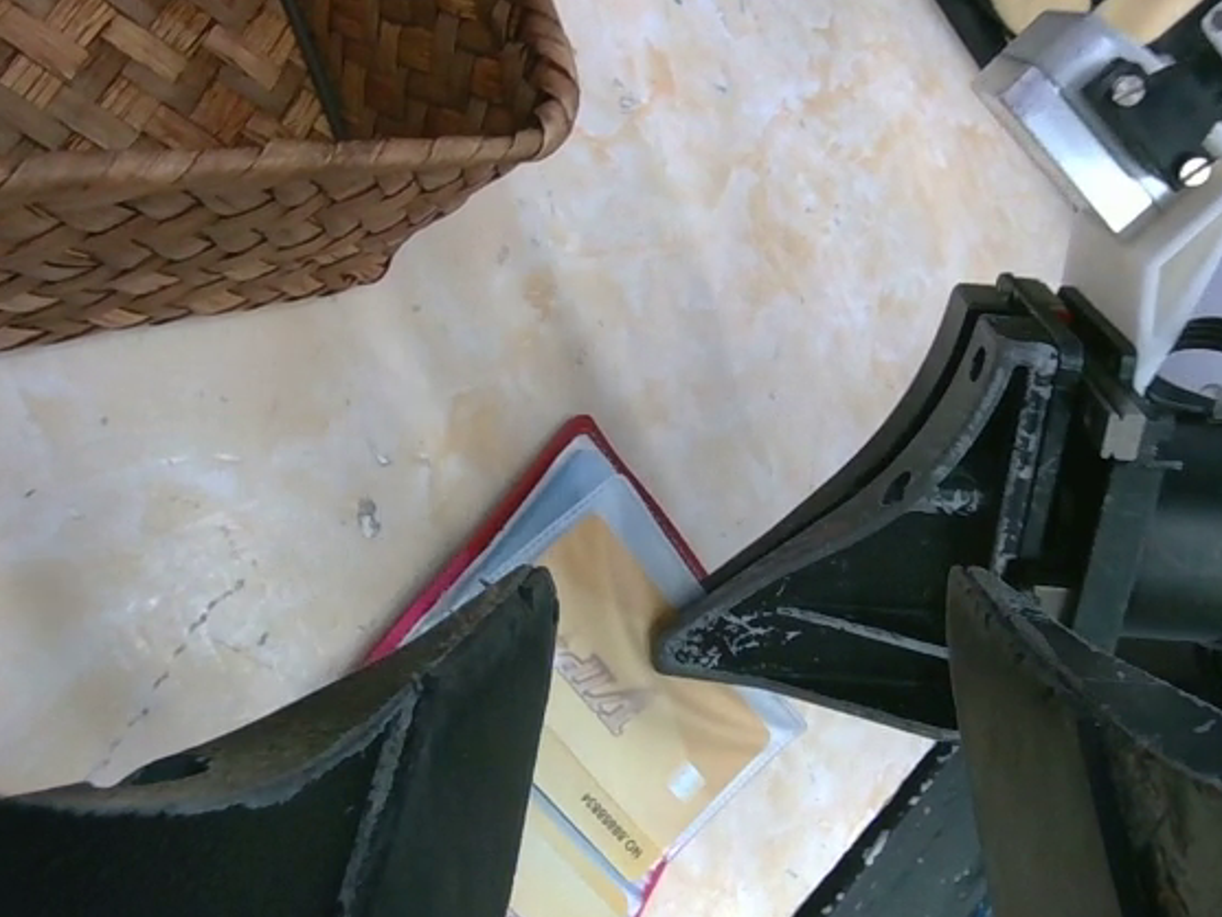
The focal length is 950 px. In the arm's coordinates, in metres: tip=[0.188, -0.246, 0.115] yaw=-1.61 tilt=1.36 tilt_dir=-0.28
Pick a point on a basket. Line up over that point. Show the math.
Basket: pixel (84, 172)
Going straight down, the gripper lands at: (402, 667)
Offset right in the picture ≈ -0.093 m
Offset up in the picture ≈ 0.035 m
Picture right, in the arm's axes = (cos(yaw), sin(yaw)) = (cos(-1.61), sin(-1.61)) = (-0.039, -0.999)
Picture up, in the arm's axes = (-sin(yaw), cos(yaw)) = (0.999, -0.039)
Move = offset right × picture right + offset up × picture up = -0.093 × (-0.039, -0.999) + 0.035 × (0.999, -0.039) = (0.039, 0.092) m
Goal = tip + move = (0.188, -0.246) + (0.039, 0.092) = (0.227, -0.154) m
Length of the move = √(0.039² + 0.092²) = 0.100 m
Lined up before the move (within 0.02 m)? 0.100 ≥ 0.02, so no
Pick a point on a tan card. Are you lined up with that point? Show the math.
Tan card: pixel (652, 740)
Going straight down, the gripper lands at: (402, 667)
Offset right in the picture ≈ 0.065 m
Offset up in the picture ≈ -0.011 m
Picture right, in the arm's axes = (cos(yaw), sin(yaw)) = (cos(-1.61), sin(-1.61)) = (-0.039, -0.999)
Picture up, in the arm's axes = (-sin(yaw), cos(yaw)) = (0.999, -0.039)
Move = offset right × picture right + offset up × picture up = 0.065 × (-0.039, -0.999) + (-0.011) × (0.999, -0.039) = (-0.014, -0.065) m
Goal = tip + move = (0.188, -0.246) + (-0.014, -0.065) = (0.174, -0.311) m
Length of the move = √((-0.014)² + (-0.065)²) = 0.066 m
Lined up (within 0.02 m)? 0.066 ≥ 0.02, so no
